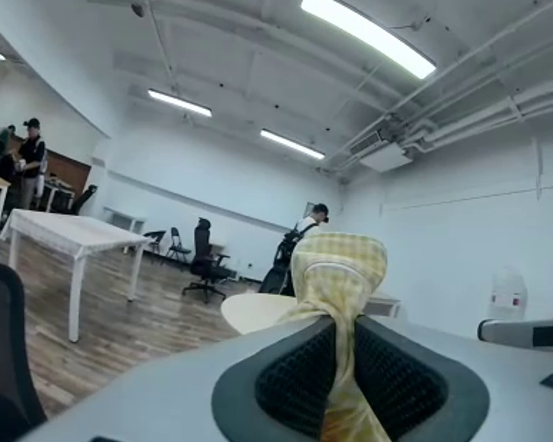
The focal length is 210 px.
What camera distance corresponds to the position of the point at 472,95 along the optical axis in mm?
1839

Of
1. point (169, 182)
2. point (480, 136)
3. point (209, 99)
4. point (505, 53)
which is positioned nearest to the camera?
point (505, 53)

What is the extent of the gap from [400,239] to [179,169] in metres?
5.086

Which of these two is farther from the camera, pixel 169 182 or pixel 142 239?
pixel 169 182

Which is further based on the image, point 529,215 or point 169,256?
point 169,256

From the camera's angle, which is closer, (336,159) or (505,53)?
(505,53)

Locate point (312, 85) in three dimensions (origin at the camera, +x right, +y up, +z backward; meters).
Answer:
(0.486, 2.249, -3.166)

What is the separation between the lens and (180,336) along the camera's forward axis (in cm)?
222.2

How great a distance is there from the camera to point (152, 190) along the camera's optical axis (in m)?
5.145

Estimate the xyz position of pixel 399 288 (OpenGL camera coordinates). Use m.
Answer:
(1.807, -1.068, -2.835)

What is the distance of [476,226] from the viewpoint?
5.909 feet

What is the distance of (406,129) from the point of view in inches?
107.78

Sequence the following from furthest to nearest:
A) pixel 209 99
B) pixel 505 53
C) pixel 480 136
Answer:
pixel 209 99 → pixel 480 136 → pixel 505 53

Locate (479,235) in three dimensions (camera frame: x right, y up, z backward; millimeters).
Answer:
(2255, -203, -1734)

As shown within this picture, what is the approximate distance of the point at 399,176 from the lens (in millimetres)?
3627

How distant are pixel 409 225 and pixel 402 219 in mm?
228

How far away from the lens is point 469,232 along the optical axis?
6.181 feet

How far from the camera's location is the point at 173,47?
10.395ft

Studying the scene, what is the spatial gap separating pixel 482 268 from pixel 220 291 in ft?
13.315

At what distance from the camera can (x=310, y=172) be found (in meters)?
5.779

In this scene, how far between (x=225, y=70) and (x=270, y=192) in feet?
9.762

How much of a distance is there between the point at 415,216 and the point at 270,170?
12.309ft

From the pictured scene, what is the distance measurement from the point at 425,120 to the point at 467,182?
106.1 cm
